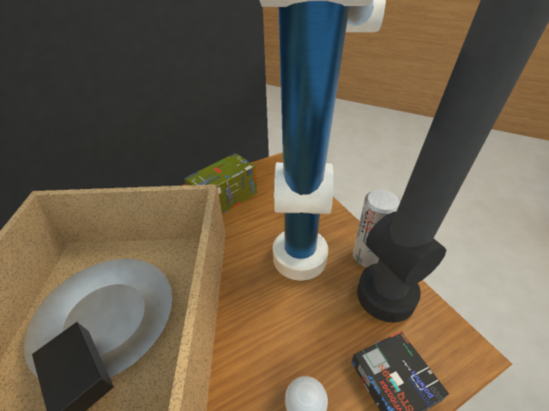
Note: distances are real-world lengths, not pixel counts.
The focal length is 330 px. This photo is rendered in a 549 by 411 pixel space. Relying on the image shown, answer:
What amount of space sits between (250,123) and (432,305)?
0.598 metres

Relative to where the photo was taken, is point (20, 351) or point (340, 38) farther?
point (20, 351)

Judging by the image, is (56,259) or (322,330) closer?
(322,330)

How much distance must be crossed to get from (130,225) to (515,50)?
1.867ft

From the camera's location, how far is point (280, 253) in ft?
1.743

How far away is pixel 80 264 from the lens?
565 millimetres

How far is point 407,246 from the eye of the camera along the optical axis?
392 mm

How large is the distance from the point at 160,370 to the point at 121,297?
14.0cm

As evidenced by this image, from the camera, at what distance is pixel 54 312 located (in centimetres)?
48.6

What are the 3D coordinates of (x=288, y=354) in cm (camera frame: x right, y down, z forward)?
(1.9, 20.5, 44.5)

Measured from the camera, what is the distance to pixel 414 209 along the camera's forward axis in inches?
14.27

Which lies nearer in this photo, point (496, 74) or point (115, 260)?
point (496, 74)

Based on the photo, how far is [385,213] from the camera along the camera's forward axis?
1.506 feet

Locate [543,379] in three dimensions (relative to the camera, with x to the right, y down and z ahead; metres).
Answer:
(0.881, 0.572, 1.067)

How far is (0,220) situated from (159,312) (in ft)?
1.575

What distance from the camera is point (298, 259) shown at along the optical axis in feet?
1.715

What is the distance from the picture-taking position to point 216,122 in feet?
2.640
